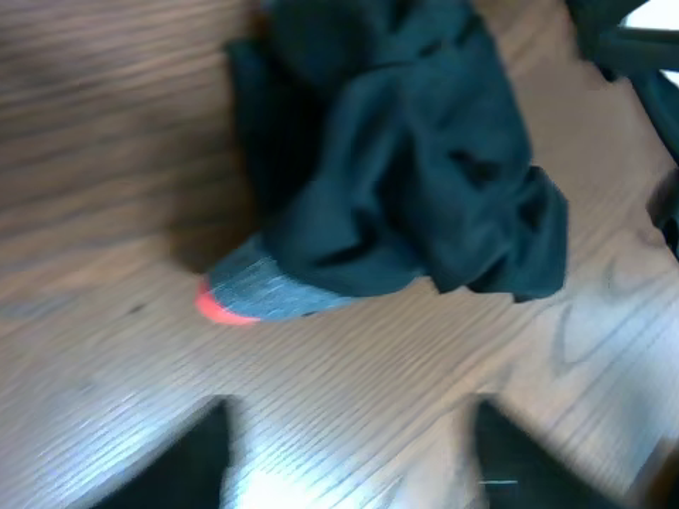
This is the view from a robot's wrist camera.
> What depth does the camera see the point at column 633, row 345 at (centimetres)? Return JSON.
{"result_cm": 40}
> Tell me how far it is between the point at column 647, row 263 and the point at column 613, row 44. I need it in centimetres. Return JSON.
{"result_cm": 29}
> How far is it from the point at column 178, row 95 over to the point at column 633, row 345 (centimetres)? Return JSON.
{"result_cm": 41}
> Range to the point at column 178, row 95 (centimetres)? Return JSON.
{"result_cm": 24}
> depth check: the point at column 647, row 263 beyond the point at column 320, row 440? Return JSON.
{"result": true}
